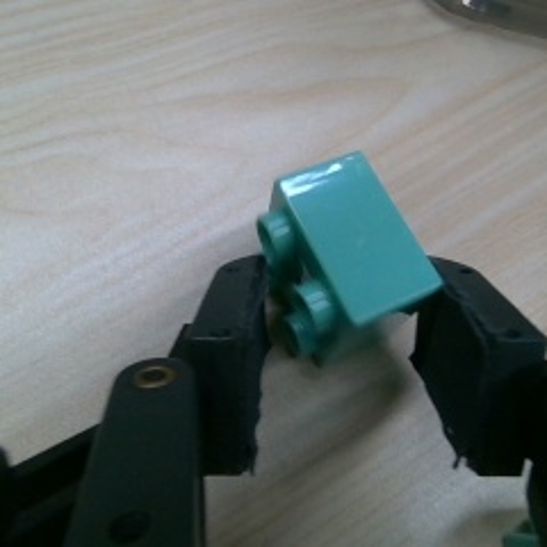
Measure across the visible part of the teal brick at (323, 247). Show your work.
Actual span: about 3.0 cm
Edges: (280, 177), (370, 323)
Apparent span = sqrt((370 - 280)^2 + (323 - 177)^2) = 172 px
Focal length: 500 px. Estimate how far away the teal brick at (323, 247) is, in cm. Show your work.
Distance = focal length * actual span / apparent span = 500 * 3.0 / 172 = 8.7 cm
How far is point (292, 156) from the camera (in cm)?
13.4
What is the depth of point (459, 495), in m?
0.10
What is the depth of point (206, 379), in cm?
7.1
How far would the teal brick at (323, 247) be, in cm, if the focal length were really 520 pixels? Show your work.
Distance = focal length * actual span / apparent span = 520 * 3.0 / 172 = 9.1 cm
